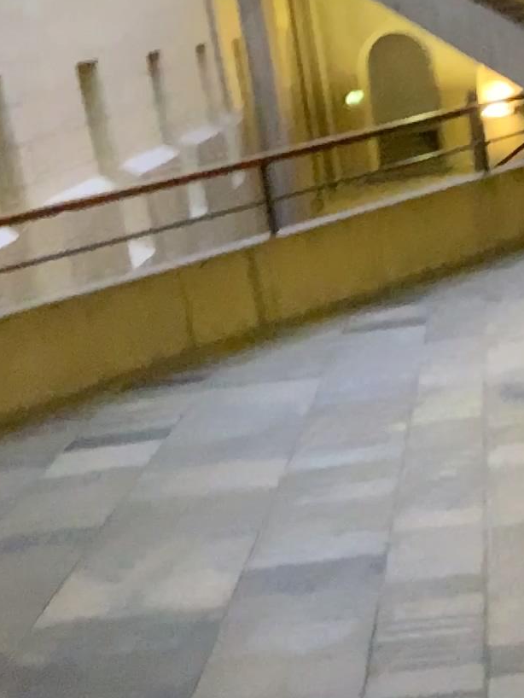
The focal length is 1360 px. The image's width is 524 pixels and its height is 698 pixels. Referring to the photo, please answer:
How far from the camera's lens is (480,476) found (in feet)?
15.0

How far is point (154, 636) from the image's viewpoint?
12.7 ft

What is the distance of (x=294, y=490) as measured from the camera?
480 cm

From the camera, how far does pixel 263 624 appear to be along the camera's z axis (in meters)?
3.81
